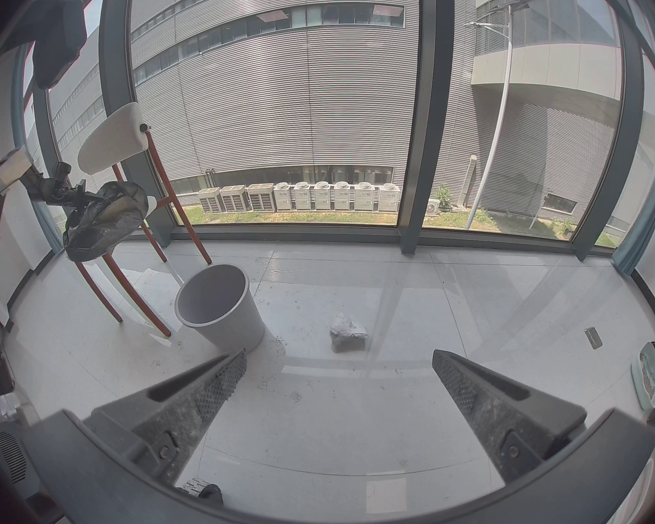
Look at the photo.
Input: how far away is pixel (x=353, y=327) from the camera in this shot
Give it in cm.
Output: about 61.1 cm
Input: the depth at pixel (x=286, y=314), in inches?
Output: about 28.2 in
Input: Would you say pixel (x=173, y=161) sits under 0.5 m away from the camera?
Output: no
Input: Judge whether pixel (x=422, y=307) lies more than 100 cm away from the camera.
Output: no
